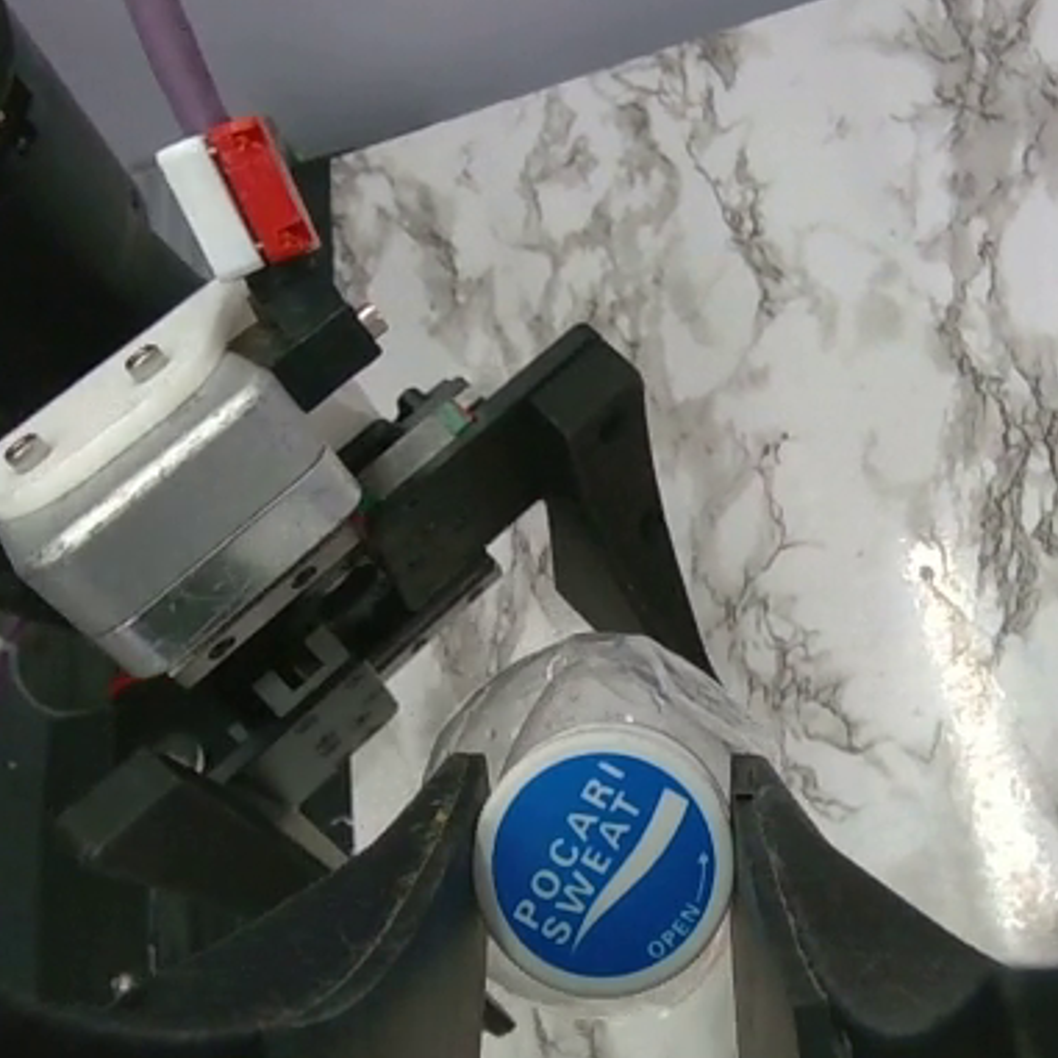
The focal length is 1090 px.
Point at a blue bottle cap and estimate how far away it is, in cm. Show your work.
Position in the image: (606, 848)
Opposite edges: (603, 726), (603, 998)
Size in the image = 998 - 726 = 272 px
True size: about 3.0 cm
Distance = focal length * true size / size in the image = 1090 * 3.0 / 272 = 12.0 cm
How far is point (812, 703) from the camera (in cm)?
44.9
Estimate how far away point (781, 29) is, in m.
0.564
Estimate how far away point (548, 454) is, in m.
0.224
